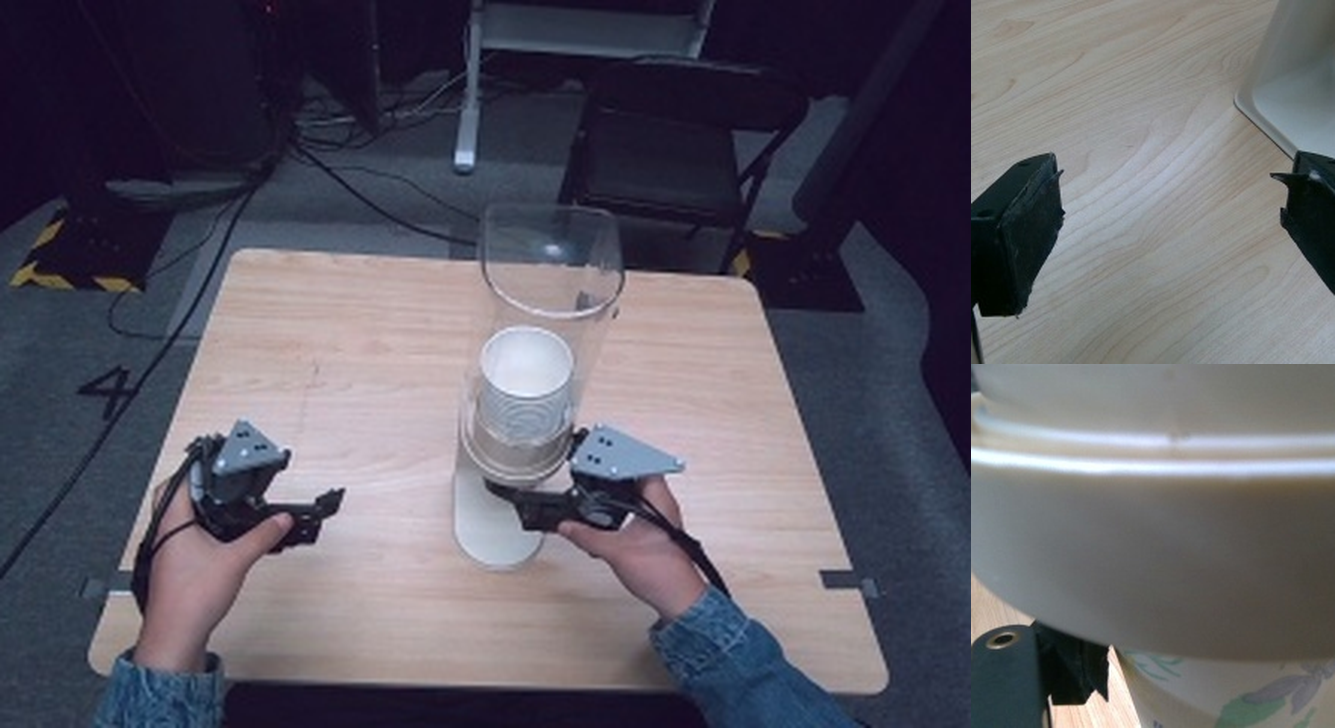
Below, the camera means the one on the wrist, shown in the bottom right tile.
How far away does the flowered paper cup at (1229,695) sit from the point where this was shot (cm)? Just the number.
7.1

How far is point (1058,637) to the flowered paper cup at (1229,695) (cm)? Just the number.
4.0

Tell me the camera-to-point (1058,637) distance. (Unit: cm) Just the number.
7.5

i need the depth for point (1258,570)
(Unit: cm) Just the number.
4.3

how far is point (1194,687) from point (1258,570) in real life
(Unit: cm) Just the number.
4.1

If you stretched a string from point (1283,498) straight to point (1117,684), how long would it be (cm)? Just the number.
21.0

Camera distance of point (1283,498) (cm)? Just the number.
3.8

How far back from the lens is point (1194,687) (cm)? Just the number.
7.3

